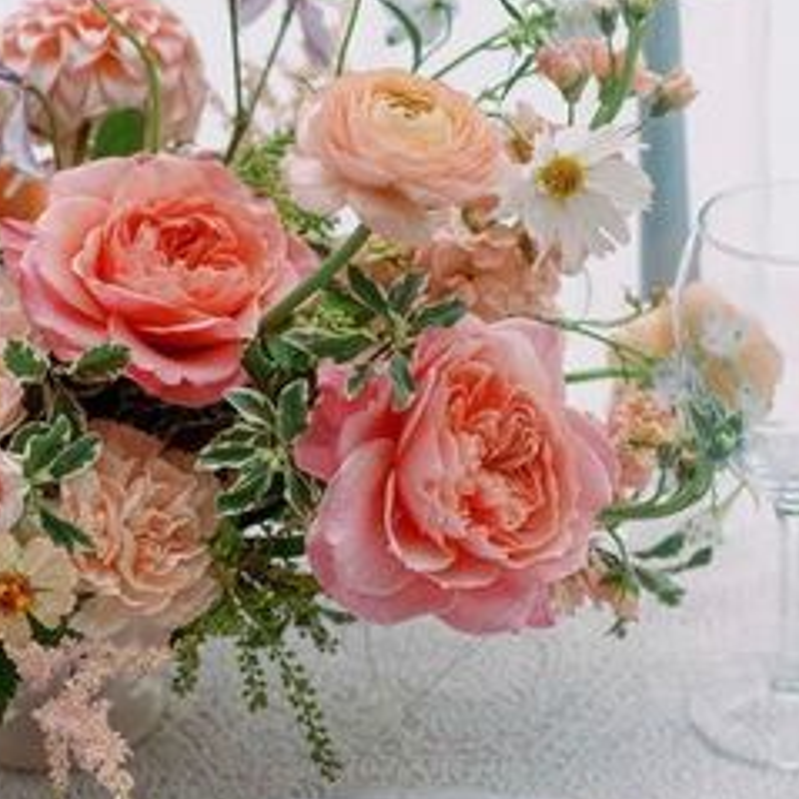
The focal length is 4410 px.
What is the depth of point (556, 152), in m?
1.294
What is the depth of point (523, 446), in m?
1.306
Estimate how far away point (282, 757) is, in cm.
144.1
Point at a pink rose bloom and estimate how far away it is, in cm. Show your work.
Position in the image: (456, 483)
Endpoints: (339, 603), (559, 339)
Size in the image = √((559 − 339)² + (603 − 339)²) = 344 px
Physical size ≈ 10.2 cm
Distance from the camera = focal length × physical size ÷ size in the image = 4410 × 10.2 ÷ 344 = 130.8 cm
